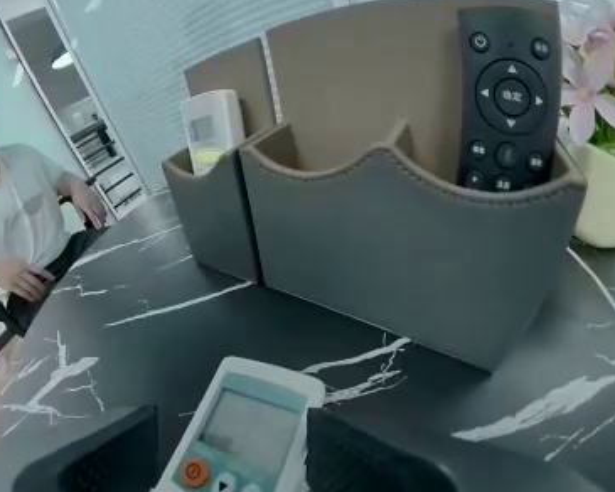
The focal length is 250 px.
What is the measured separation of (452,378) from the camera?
0.408ft

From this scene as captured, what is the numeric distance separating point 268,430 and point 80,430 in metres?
0.079

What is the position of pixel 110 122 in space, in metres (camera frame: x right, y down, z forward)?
(-0.883, -0.647, 0.938)

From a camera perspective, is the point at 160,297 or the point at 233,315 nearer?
the point at 233,315

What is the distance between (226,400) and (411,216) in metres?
0.120

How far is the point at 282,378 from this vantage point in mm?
114

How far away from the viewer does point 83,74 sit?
2.532ft

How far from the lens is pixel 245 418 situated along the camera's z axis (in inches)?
3.89

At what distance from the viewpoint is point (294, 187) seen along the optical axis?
13.6 centimetres

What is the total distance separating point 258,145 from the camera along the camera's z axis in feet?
0.481

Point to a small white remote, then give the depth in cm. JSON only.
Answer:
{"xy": [213, 130], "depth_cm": 17.6}

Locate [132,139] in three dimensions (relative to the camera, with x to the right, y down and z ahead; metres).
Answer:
(-0.764, -0.534, 0.964)

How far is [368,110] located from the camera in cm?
14.6

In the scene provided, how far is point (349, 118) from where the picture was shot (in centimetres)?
15.3

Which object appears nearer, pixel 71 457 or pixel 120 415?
pixel 71 457

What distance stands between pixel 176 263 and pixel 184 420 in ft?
0.533

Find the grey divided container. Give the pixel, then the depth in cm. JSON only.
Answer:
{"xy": [405, 223], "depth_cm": 11.6}

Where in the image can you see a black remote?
(504,95)

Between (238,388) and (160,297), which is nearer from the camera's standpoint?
(238,388)

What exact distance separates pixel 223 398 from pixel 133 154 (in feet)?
4.367
